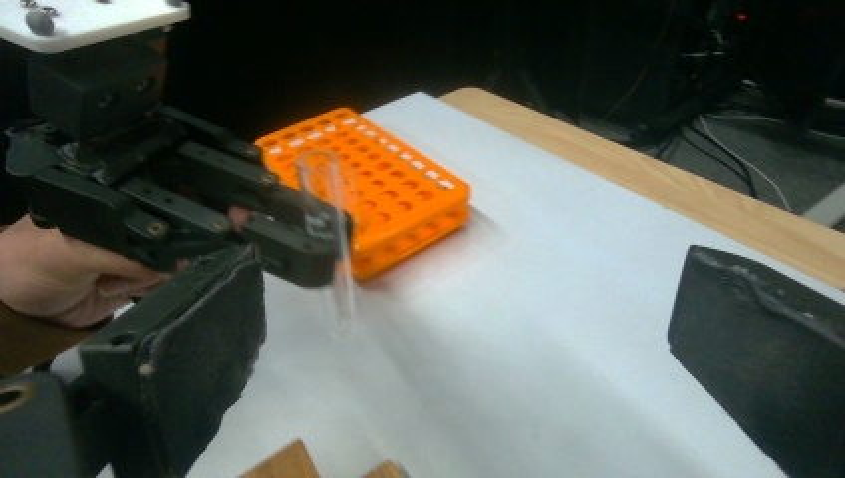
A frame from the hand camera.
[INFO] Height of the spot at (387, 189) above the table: 46 mm
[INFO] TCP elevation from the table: 182 mm
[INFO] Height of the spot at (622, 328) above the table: 0 mm
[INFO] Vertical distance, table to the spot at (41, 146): 195 mm
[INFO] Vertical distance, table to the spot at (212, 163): 170 mm
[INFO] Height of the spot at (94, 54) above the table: 222 mm
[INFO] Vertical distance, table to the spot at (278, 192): 156 mm
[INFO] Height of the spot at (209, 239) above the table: 162 mm
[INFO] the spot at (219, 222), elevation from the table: 165 mm
